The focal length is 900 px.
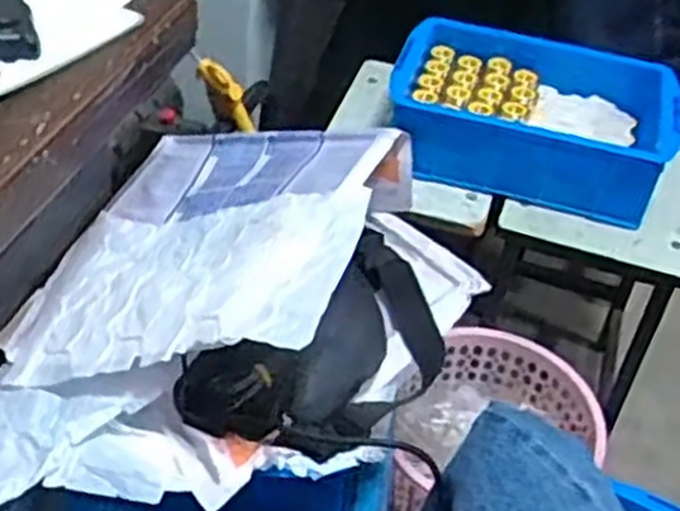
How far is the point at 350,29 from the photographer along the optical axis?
1.490 metres

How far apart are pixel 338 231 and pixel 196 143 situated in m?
0.274

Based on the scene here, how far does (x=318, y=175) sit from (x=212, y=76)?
0.984 feet

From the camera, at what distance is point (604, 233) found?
3.519 feet

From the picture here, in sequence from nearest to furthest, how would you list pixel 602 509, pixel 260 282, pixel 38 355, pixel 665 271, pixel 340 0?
pixel 602 509 → pixel 260 282 → pixel 38 355 → pixel 665 271 → pixel 340 0

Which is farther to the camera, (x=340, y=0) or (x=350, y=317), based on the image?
(x=340, y=0)

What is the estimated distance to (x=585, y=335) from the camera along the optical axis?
155.1cm

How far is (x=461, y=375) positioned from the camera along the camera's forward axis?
120.7cm

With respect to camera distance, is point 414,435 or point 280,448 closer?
point 280,448

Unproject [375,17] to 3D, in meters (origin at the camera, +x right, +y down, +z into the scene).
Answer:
(0.057, -0.385, 1.463)

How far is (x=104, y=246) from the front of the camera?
0.819m

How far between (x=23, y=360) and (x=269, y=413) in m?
0.209

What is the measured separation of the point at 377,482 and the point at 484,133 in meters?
0.477

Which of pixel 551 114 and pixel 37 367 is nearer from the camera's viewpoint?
pixel 37 367

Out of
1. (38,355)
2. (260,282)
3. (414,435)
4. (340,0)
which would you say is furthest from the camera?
(340,0)

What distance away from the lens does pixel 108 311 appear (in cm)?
72.1

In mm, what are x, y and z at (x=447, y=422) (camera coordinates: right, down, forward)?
(139, 216, 1158)

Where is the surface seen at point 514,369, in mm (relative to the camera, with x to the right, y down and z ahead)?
(231, 150, 1186)

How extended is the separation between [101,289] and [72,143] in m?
0.140

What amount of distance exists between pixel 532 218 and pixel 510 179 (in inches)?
2.20

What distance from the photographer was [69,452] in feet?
2.181

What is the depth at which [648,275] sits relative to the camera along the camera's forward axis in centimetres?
105.0

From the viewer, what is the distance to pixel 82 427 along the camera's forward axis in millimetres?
675
